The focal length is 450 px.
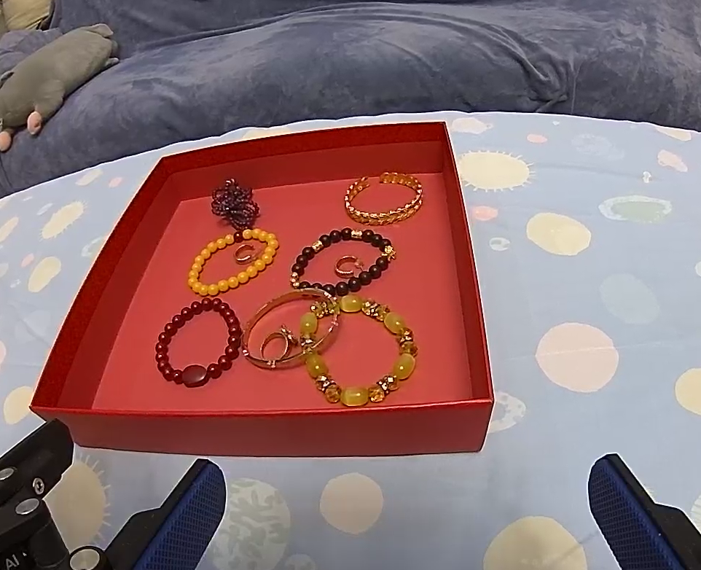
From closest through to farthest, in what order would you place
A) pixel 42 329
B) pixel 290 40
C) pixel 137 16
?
1. pixel 42 329
2. pixel 290 40
3. pixel 137 16

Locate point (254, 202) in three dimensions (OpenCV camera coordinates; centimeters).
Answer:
(-7.4, -6.4, 34.1)

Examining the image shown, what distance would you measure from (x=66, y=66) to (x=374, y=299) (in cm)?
119.9

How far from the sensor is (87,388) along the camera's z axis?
0.809 feet

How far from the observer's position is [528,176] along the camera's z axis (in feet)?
1.137

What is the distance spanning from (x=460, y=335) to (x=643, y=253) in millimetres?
155

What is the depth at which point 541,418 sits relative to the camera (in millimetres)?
202

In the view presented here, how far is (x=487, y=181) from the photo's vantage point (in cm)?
34.6

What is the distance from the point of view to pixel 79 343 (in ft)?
0.807

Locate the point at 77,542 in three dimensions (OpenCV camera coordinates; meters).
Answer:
(-0.159, 0.134, 0.188)

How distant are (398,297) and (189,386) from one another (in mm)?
135

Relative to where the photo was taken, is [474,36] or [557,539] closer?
[557,539]

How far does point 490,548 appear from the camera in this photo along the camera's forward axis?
0.537 ft

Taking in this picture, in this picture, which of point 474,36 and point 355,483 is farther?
point 474,36

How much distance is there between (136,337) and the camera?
28.3cm

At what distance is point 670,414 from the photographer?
7.35 inches

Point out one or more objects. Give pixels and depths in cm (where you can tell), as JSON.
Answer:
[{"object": "yellow bead bracelet", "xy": [366, 352]}, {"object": "pale blue cloth", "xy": [661, 323], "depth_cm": 22.7}, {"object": "shallow red box", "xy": [275, 428], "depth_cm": 18.4}, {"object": "purple bead strand", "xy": [235, 204]}, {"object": "orange bead bracelet", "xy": [232, 264]}, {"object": "thin gold bangle", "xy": [283, 337]}]

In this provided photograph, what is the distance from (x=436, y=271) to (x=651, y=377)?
14.5 cm
